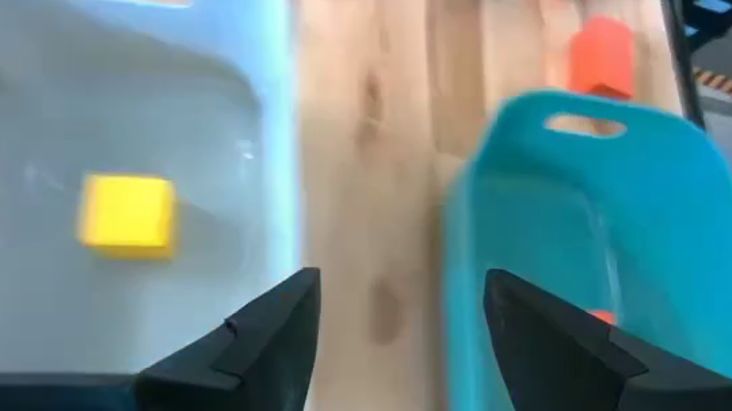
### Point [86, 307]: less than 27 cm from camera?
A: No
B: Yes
B

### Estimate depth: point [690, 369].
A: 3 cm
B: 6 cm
B

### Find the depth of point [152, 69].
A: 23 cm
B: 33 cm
A

